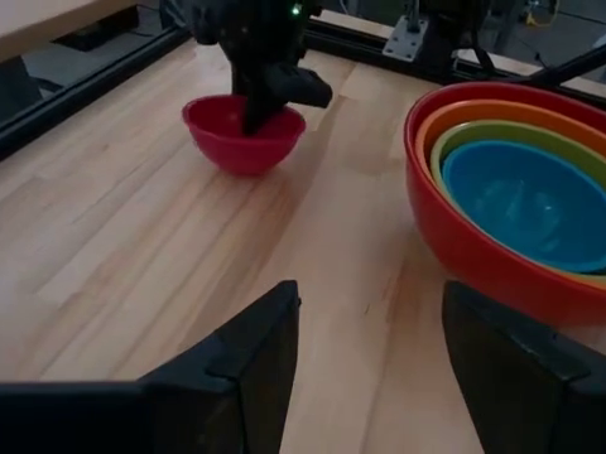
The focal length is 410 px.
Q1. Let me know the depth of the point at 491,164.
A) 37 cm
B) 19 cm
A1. A

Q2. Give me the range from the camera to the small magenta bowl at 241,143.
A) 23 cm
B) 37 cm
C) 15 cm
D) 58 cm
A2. B

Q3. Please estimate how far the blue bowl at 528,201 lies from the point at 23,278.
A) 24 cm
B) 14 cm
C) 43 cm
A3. C

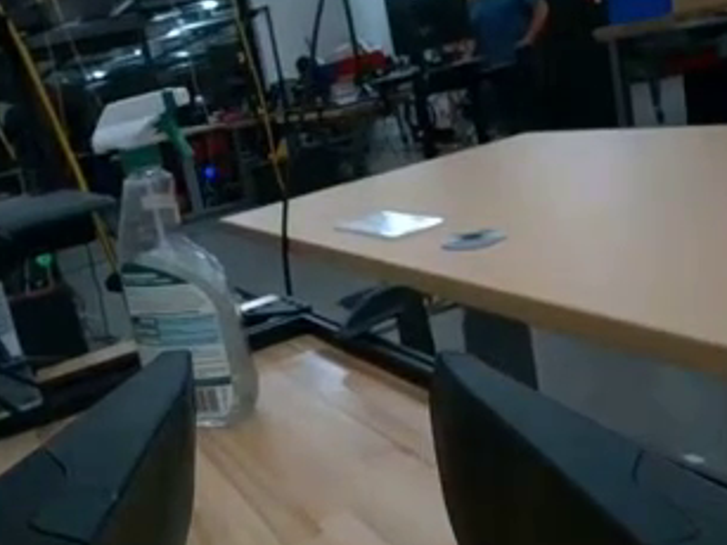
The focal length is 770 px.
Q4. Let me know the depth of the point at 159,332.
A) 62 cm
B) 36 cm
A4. A

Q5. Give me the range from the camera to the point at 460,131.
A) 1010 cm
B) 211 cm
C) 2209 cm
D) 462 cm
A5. D

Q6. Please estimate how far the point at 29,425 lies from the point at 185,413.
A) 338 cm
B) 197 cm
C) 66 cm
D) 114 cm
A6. C

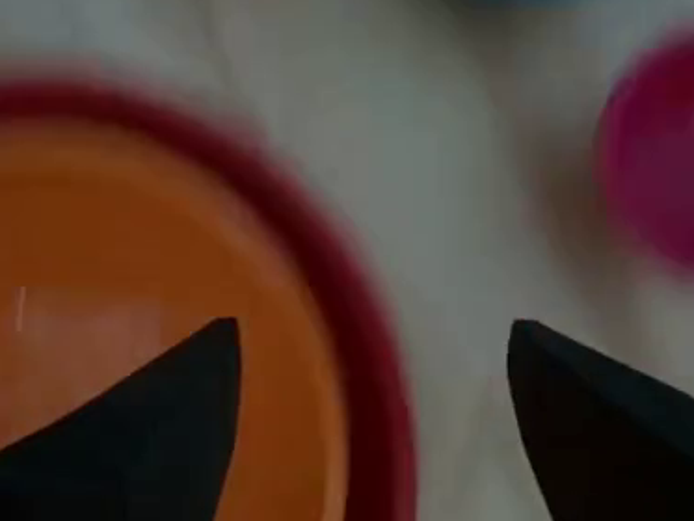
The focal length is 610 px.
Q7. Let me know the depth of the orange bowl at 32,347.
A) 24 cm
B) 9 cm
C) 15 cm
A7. A

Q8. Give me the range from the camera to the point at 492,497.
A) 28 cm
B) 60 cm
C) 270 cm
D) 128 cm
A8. A

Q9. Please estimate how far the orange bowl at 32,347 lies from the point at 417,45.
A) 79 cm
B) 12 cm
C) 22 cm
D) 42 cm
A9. C

